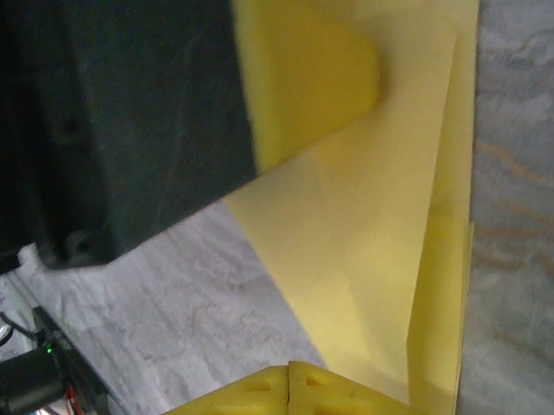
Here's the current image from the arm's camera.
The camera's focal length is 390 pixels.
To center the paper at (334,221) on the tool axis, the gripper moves 1.5 cm to the right and 2.5 cm up.
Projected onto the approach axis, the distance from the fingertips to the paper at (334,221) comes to 4.3 cm.
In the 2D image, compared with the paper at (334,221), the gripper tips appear lower.
